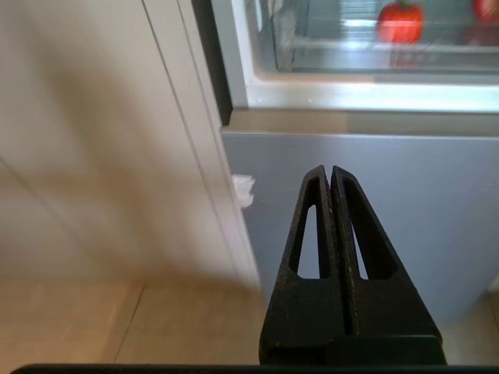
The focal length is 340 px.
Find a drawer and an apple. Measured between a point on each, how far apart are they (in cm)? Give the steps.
Drawer: pixel (418, 51), depth ≈ 54.7 cm
Apple: pixel (399, 23), depth ≈ 54.3 cm
Offset in the image plane ≈ 5.4 cm
Depth offset = 54.7 − 54.3 = 0.4 cm
Total distance = √(offset in the image plane² + depth offset²) = √(5.4² + 0.4²) = 5.4 cm
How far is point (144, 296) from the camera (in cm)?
117.3
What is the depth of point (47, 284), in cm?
121.3
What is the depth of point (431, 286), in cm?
87.6
